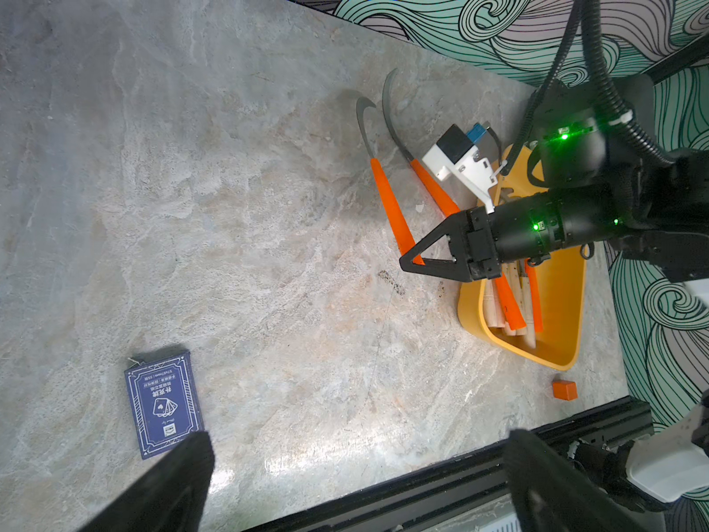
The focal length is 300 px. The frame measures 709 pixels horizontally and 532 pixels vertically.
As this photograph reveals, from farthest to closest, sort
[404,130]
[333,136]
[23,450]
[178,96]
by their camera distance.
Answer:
[404,130]
[333,136]
[178,96]
[23,450]

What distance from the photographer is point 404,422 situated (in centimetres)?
45.8

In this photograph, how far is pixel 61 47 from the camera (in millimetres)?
357

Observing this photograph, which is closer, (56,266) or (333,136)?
(56,266)

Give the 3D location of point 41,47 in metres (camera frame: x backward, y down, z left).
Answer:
(-0.350, -0.235, 0.358)

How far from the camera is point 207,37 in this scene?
16.77 inches

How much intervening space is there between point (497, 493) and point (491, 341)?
263 mm

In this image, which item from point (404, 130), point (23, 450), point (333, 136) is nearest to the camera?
point (23, 450)

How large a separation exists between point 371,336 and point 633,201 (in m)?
0.33

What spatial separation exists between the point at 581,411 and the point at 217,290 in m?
0.74

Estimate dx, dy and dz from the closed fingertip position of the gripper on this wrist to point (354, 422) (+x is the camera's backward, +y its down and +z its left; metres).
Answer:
(-0.334, 0.160, 0.001)

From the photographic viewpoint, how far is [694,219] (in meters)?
0.20

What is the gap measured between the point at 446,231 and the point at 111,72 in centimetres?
44.0

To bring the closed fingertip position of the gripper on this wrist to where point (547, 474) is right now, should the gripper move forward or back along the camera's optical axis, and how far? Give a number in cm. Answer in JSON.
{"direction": "back", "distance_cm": 2.0}

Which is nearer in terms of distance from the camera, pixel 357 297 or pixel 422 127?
pixel 357 297

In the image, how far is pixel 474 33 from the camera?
0.61 meters

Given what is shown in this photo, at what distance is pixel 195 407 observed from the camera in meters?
0.34

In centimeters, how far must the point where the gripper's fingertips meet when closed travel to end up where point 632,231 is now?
27.1

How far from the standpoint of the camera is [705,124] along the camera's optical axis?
64.9cm

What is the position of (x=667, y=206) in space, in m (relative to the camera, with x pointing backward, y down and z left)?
(-0.213, -0.040, -0.226)

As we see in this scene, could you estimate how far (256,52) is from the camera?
45.2 cm

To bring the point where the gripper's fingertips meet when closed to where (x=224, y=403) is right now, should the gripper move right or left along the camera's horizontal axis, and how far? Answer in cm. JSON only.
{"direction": "left", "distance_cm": 16.2}

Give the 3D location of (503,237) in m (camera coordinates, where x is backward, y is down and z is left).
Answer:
(-0.285, -0.025, -0.143)

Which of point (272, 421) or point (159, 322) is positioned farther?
point (272, 421)

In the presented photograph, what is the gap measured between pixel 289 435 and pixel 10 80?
498 mm

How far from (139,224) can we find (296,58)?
1.078ft

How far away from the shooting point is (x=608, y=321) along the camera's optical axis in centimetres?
70.1
